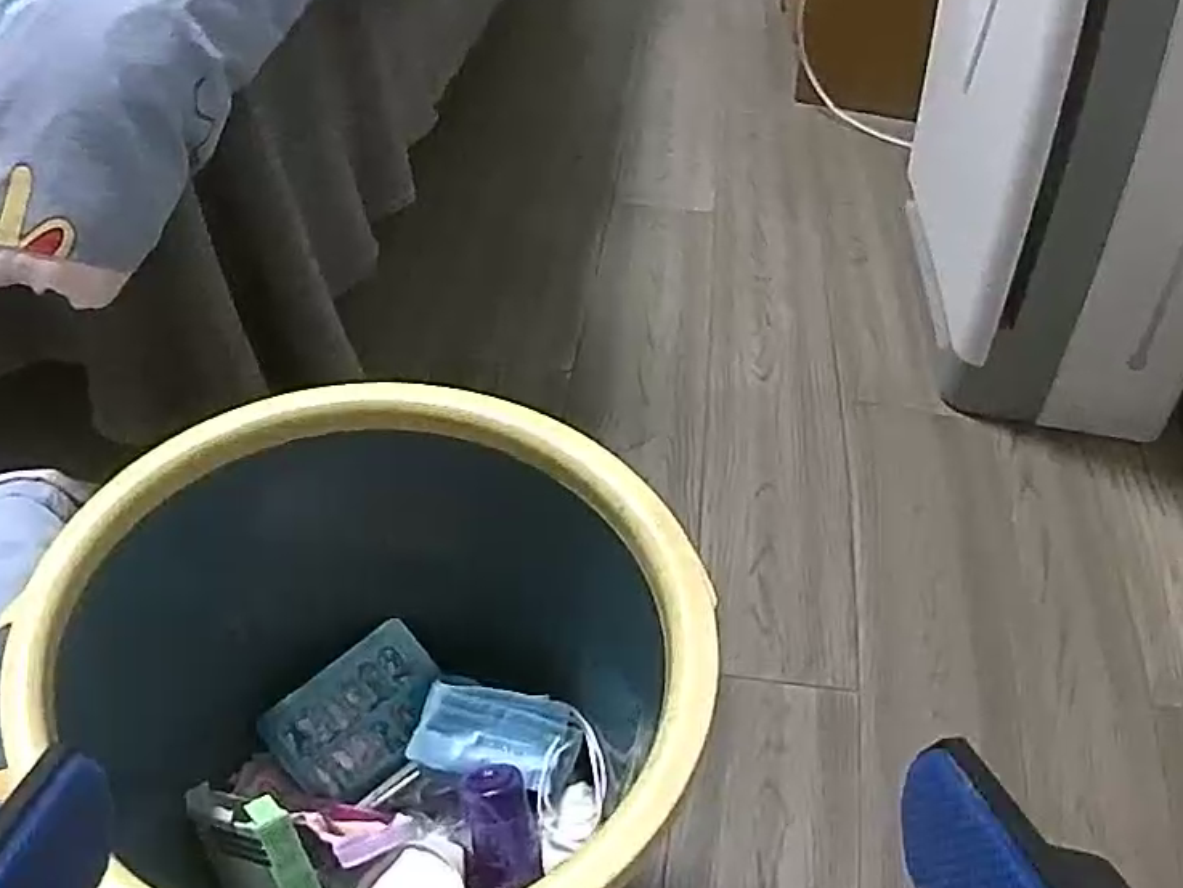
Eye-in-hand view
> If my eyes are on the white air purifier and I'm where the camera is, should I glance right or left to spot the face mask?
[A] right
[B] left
[B] left
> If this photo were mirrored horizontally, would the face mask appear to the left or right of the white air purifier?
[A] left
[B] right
[B] right
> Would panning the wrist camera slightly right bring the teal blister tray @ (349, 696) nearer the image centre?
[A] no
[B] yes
[A] no
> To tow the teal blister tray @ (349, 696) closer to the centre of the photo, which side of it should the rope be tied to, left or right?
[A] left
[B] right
[B] right
